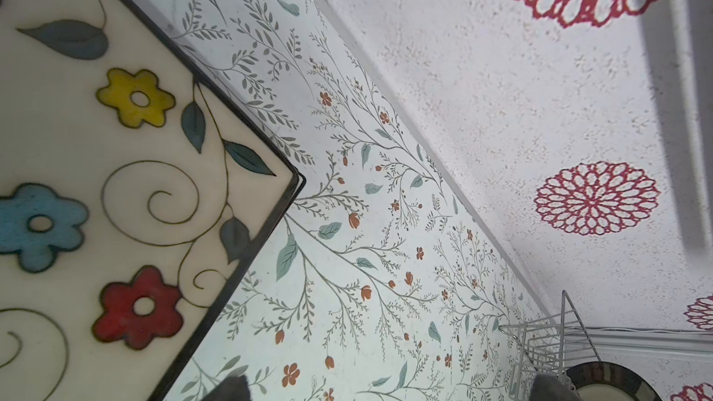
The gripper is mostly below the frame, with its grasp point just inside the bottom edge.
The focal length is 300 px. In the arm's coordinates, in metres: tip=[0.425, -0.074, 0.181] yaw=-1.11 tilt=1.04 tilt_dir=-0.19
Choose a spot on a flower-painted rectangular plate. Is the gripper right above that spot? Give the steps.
Flower-painted rectangular plate: at (140, 190)
Going straight down, the gripper lands at: (203, 352)
Offset right in the picture ≈ -0.056 m
Offset up in the picture ≈ 0.088 m
Picture right, in the arm's axes = (cos(yaw), sin(yaw)) = (cos(-1.11), sin(-1.11)) = (0.445, -0.896)
Picture up, in the arm's axes = (-sin(yaw), cos(yaw)) = (0.896, 0.445)
Move = offset right × picture right + offset up × picture up = -0.056 × (0.445, -0.896) + 0.088 × (0.896, 0.445) = (0.054, 0.089) m
Goal = tip + move = (0.425, -0.074) + (0.054, 0.089) = (0.479, 0.015) m
Length of the move = √(0.054² + 0.089²) = 0.104 m
Lined up (within 0.02 m)? 0.104 ≥ 0.02, so no
